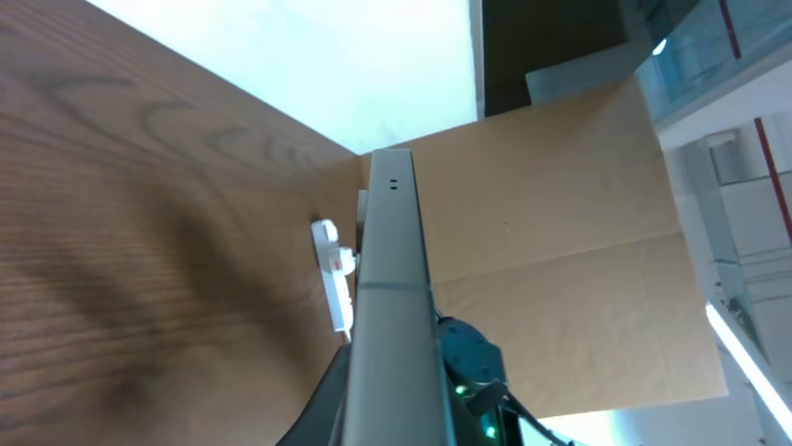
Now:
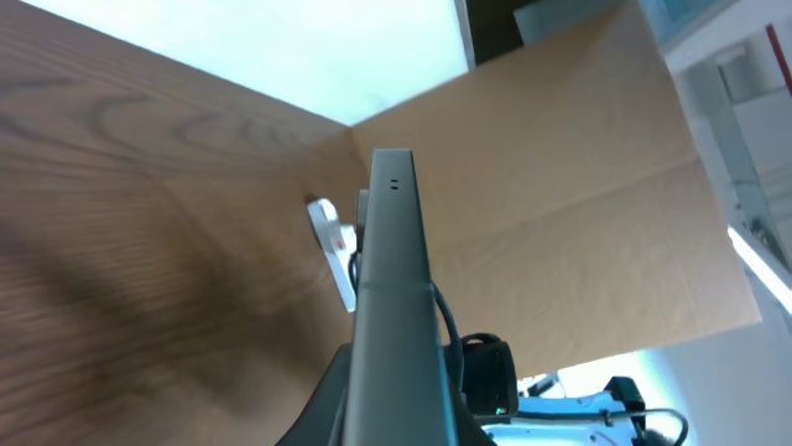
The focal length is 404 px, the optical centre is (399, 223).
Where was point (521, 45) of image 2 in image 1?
[529, 104]
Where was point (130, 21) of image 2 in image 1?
[188, 38]
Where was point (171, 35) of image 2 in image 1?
[219, 53]
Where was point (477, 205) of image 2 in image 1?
[469, 246]
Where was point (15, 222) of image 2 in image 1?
[67, 201]
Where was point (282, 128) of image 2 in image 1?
[299, 148]
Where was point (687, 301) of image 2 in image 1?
[659, 367]
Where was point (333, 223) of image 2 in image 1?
[333, 244]
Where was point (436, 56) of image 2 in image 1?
[449, 102]
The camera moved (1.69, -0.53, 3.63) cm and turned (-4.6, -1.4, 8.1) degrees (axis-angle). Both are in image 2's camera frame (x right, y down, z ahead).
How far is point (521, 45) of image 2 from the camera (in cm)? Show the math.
In image 1: (529, 104)
Lens distortion: small
Corrected for the turn = (529, 104) rotated by (4.6, 1.4, -8.1) degrees = (523, 48)
Parallax in y = 48 - 45 = 3 px, too small to triangulate
Estimated depth ≈ 101.0 cm
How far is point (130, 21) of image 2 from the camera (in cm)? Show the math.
In image 1: (188, 38)
Lens distortion: small
Corrected for the turn = (188, 38) rotated by (4.6, 1.4, -8.1) degrees = (166, 32)
Parallax in x = 166 - 130 = 36 px
Pixels from centre = 166 - 399 = -233 px
Depth = (focal length · move right - pixels from centre · move ahead) / parallax = (404 · 1.69 - (-233) · 3.63) / 36 = (682.76 - (-845.79)) / 36 = 1528.55 / 36 = 42.5 cm
